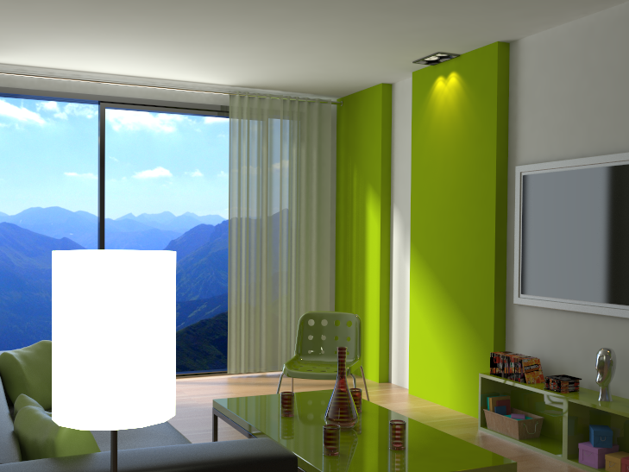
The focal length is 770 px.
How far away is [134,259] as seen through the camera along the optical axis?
5.62 ft

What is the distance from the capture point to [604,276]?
4.45 meters

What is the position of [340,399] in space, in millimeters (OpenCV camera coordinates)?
(125, 787, 3675)

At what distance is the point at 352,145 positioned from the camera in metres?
7.22

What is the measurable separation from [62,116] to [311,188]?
666 centimetres

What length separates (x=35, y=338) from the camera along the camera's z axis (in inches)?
481

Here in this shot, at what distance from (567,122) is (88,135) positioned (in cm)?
944

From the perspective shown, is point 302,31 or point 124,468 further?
point 302,31

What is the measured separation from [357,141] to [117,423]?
5.64m

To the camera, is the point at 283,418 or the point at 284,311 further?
the point at 284,311

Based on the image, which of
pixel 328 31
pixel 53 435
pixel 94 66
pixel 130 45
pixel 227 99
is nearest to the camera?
pixel 53 435

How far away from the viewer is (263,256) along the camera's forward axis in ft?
23.2

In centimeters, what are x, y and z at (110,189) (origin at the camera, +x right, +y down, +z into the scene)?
(-338, -77, 1268)

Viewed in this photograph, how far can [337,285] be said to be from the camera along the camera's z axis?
24.5 feet

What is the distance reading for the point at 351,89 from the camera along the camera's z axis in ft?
23.0

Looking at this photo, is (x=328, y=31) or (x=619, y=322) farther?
(x=328, y=31)

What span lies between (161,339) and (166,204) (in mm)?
11379

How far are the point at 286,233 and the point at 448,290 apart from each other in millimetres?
1943

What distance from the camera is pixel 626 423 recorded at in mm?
4275

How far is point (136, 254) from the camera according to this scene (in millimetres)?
1715

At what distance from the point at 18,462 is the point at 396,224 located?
15.7 ft

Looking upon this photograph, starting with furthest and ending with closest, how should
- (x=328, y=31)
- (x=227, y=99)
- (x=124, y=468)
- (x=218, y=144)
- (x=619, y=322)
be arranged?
(x=218, y=144) > (x=227, y=99) > (x=328, y=31) > (x=619, y=322) > (x=124, y=468)

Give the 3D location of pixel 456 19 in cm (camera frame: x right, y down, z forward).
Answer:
(88, -134, 476)
